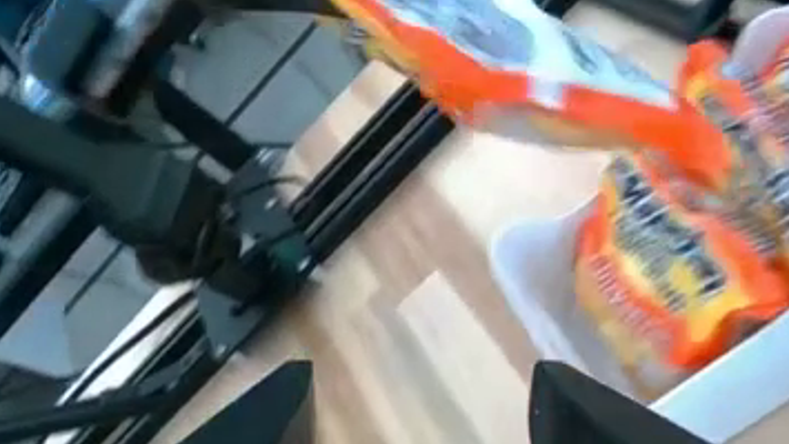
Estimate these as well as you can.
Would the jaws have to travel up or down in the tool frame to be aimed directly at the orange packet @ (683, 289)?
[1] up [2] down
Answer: [2] down
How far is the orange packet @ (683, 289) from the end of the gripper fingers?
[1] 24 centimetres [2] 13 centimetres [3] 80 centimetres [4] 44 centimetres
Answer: [1] 24 centimetres
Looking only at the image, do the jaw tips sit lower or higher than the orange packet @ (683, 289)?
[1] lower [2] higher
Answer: [1] lower
